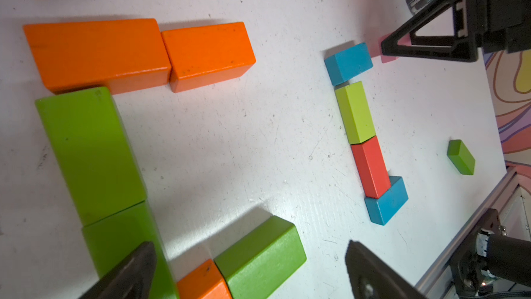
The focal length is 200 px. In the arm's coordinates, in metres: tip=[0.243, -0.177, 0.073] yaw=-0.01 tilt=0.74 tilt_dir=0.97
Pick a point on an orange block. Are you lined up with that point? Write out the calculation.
Orange block: pixel (113, 54)
Where the gripper would land if lowered straight down: (212, 223)
Error right in the image ≈ -0.065 m
Error up in the image ≈ 0.093 m
Image right, in the arm's axes = (cos(yaw), sin(yaw)) = (cos(-0.01), sin(-0.01)) = (1.000, -0.010)
Image up, in the arm's axes = (-sin(yaw), cos(yaw)) = (0.010, 1.000)
Move = error right × image right + error up × image up = -0.065 × (1.000, -0.010) + 0.093 × (0.010, 1.000) = (-0.064, 0.094) m
Target = tip + move = (0.243, -0.177) + (-0.064, 0.094) = (0.179, -0.083) m
Distance to move = √((-0.064)² + 0.094²) = 0.114 m
Lined up (within 0.02 m)? 0.114 ≥ 0.02, so no
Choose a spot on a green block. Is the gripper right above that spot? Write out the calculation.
Green block: pixel (260, 261)
Where the gripper would land if lowered straight down: (212, 223)
Error right in the image ≈ 0.025 m
Error up in the image ≈ -0.020 m
Image right, in the arm's axes = (cos(yaw), sin(yaw)) = (cos(-0.01), sin(-0.01)) = (1.000, -0.010)
Image up, in the arm's axes = (-sin(yaw), cos(yaw)) = (0.010, 1.000)
Move = error right × image right + error up × image up = 0.025 × (1.000, -0.010) + (-0.020) × (0.010, 1.000) = (0.025, -0.020) m
Target = tip + move = (0.243, -0.177) + (0.025, -0.020) = (0.268, -0.197) m
Distance to move = √(0.025² + (-0.020)²) = 0.032 m
Lined up (within 0.02 m)? 0.032 ≥ 0.02, so no
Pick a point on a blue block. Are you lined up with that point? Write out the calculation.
Blue block: pixel (349, 63)
Where the gripper would land if lowered straight down: (212, 223)
Error right in the image ≈ 0.139 m
Error up in the image ≈ 0.140 m
Image right, in the arm's axes = (cos(yaw), sin(yaw)) = (cos(-0.01), sin(-0.01)) = (1.000, -0.010)
Image up, in the arm's axes = (-sin(yaw), cos(yaw)) = (0.010, 1.000)
Move = error right × image right + error up × image up = 0.139 × (1.000, -0.010) + 0.140 × (0.010, 1.000) = (0.140, 0.139) m
Target = tip + move = (0.243, -0.177) + (0.140, 0.139) = (0.383, -0.038) m
Distance to move = √(0.140² + 0.139²) = 0.197 m
Lined up (within 0.02 m)? 0.197 ≥ 0.02, so no
